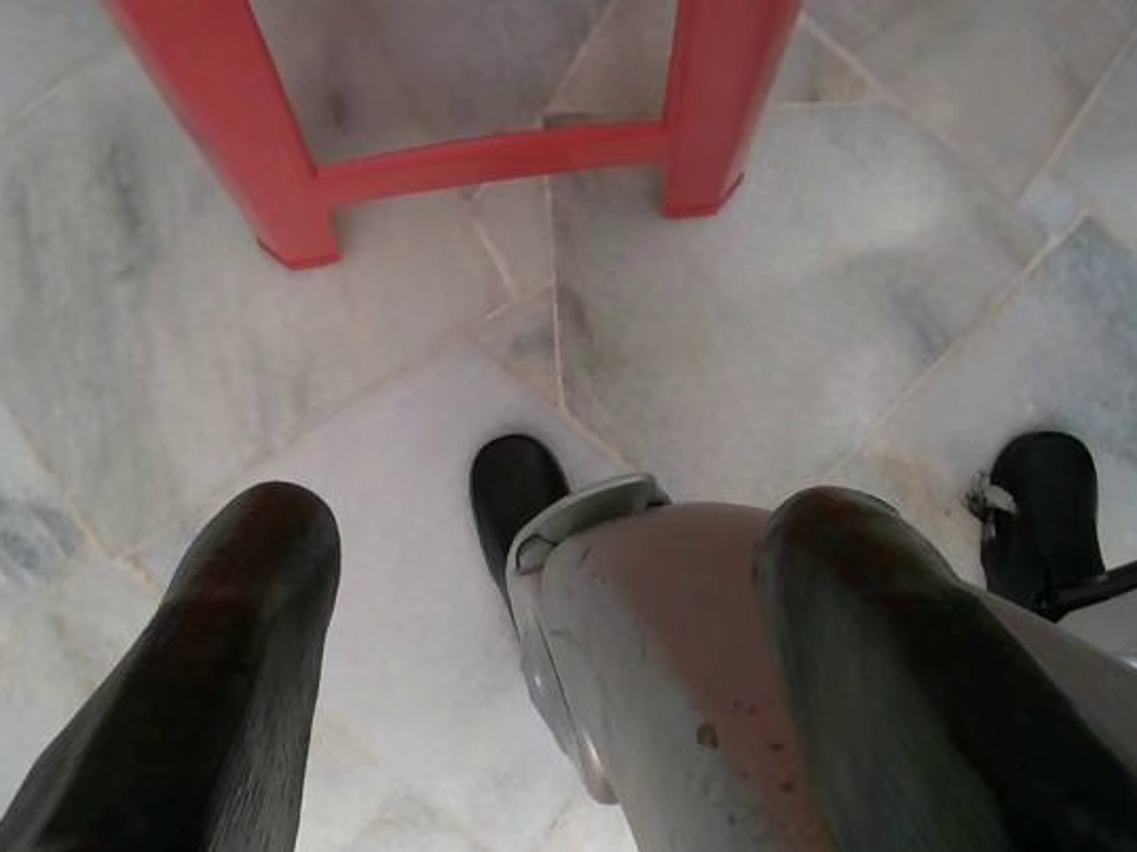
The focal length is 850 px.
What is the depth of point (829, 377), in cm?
61.0
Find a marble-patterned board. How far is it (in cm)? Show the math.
Pixel: (736, 347)
Opposite edges: (594, 428), (899, 118)
Size in pixels = sqrt((899 - 594)**2 + (428 - 118)**2) = 435 px
Real size ~ 30.7 cm
Depth = focal length * real size / size in pixels = 850 * 30.7 / 435 = 60.0 cm
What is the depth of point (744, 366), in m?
0.611
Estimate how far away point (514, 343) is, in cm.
61.4
